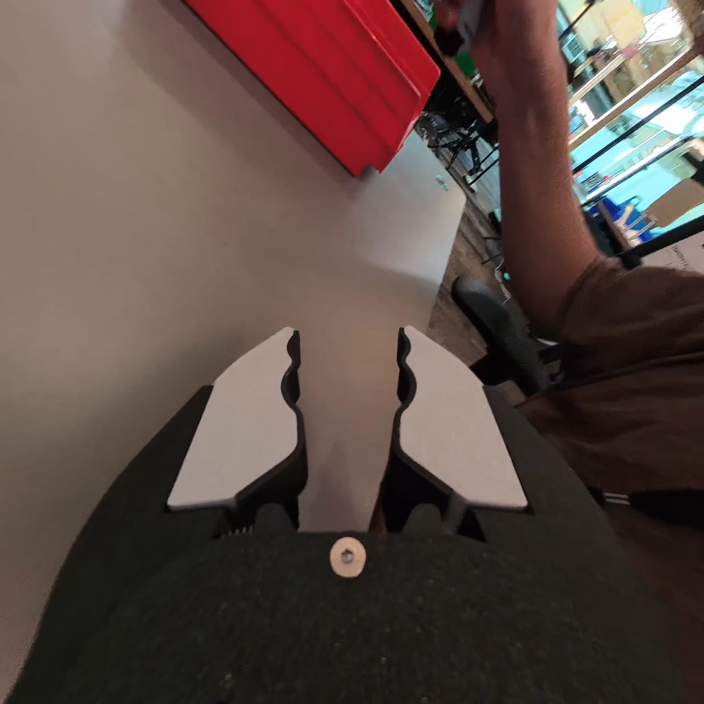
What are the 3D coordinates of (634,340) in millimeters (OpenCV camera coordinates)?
(283, -12, 295)

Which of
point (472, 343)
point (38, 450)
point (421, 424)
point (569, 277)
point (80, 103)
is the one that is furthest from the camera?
point (472, 343)

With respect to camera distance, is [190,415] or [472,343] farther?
[472,343]

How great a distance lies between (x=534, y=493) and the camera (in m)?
0.062

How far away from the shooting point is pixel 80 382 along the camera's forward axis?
0.412 ft

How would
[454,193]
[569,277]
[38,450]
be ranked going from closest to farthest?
[38,450]
[569,277]
[454,193]

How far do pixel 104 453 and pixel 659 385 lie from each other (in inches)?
15.84

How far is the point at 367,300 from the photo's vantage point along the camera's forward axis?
10.69 inches

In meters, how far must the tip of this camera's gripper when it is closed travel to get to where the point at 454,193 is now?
0.569

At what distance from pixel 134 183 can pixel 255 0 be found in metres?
0.227

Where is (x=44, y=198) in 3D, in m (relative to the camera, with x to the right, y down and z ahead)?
(-0.150, -0.075, 0.144)

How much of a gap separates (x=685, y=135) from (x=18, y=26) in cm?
662.0

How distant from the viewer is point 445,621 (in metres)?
0.042

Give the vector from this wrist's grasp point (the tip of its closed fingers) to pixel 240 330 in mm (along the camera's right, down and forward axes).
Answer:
(-67, -4, 38)

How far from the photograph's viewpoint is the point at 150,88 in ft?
0.698

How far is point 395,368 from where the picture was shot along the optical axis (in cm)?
25.8

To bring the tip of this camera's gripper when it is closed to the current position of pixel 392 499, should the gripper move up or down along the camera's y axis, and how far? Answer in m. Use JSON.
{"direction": "down", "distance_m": 0.111}

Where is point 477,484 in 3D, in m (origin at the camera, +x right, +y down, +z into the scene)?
(0.027, 0.029, 0.064)

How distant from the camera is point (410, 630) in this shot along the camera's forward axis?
0.041m

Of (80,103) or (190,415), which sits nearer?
(190,415)

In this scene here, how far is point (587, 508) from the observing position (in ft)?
0.196

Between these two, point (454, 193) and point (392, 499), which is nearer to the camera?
point (392, 499)

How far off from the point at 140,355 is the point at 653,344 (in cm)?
42.0

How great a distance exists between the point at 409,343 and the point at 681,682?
0.268 m

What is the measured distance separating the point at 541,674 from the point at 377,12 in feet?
1.921

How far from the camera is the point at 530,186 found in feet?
1.064

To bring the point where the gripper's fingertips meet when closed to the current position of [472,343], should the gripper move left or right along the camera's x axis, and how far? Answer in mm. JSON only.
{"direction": "right", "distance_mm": 785}
